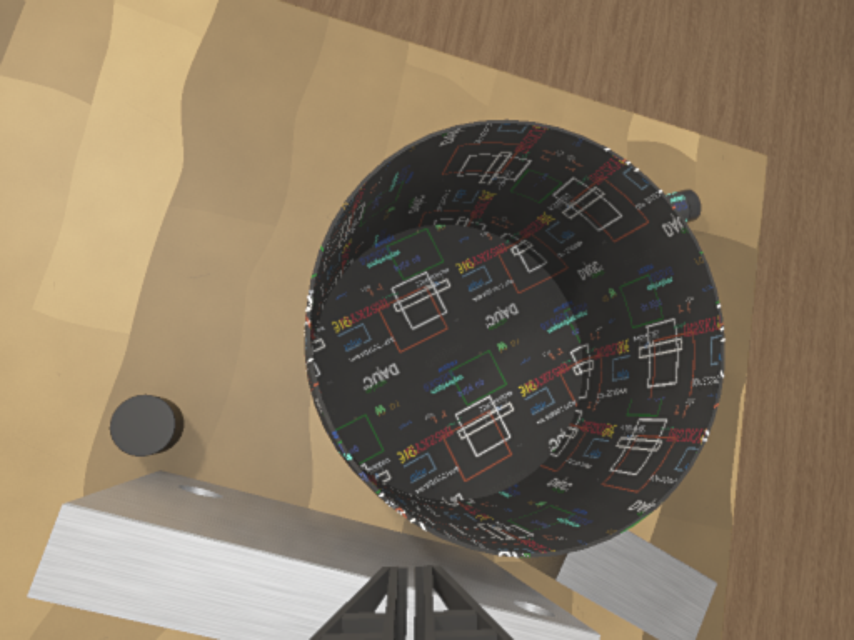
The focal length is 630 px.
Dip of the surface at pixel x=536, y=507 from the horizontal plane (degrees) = 87
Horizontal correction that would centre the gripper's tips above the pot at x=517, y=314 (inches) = 3.1
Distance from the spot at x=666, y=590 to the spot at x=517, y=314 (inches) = 5.4
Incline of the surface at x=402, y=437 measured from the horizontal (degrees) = 0
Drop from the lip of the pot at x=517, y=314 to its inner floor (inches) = 3.9
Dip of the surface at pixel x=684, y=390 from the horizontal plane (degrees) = 90
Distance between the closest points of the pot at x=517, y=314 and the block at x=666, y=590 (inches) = 0.3
